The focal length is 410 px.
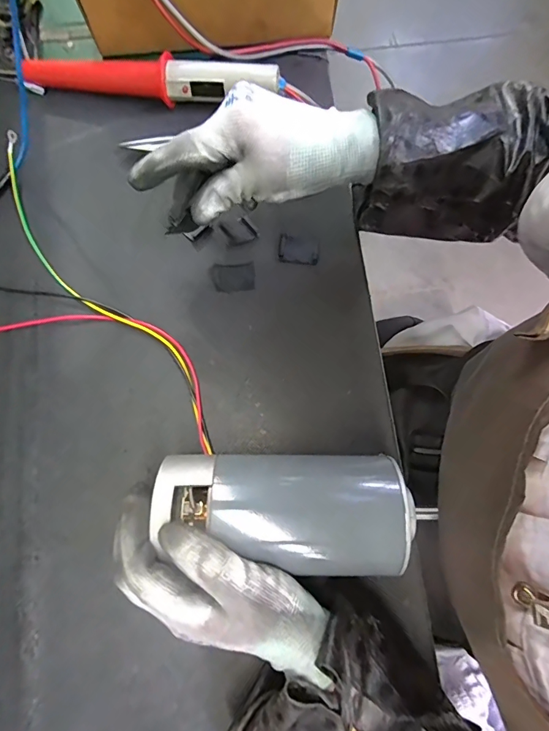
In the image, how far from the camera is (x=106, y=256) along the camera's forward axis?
1.233 ft

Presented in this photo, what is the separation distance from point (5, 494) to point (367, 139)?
386 millimetres

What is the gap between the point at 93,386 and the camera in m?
0.352

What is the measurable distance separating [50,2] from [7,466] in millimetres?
485

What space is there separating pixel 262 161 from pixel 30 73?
0.292 meters

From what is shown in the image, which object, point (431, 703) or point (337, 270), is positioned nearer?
point (431, 703)

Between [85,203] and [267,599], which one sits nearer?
[267,599]

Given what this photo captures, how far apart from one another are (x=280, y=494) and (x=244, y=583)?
0.063m

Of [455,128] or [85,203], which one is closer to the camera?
[455,128]

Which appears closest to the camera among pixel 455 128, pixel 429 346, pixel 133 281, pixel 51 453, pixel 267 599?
pixel 267 599

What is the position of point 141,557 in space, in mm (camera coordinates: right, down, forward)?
(-79, 115, 244)

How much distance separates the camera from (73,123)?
0.402m

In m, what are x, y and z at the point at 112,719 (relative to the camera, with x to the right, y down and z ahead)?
(-0.120, 0.261, 0.301)

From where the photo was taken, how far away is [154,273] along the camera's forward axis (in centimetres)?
37.3

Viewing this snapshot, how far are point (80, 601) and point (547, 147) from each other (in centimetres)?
49.0

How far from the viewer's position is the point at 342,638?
0.259 m

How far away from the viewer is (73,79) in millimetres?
395

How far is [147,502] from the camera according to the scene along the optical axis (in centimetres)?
26.0

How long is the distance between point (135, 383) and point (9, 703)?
249mm

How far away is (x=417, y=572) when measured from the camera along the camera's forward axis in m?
0.325

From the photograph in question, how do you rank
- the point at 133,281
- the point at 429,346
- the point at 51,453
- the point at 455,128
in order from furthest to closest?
the point at 429,346 → the point at 133,281 → the point at 51,453 → the point at 455,128

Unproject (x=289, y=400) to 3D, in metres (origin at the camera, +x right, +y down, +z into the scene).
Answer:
(0.013, 0.030, 0.351)

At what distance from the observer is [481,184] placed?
0.311m
